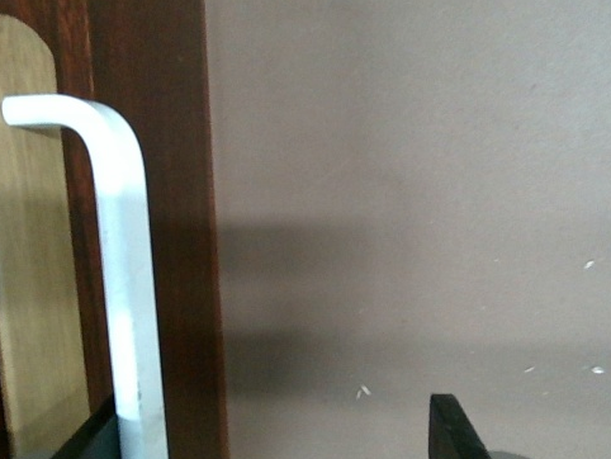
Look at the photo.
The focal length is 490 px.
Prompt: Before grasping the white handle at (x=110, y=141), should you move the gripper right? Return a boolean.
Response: false

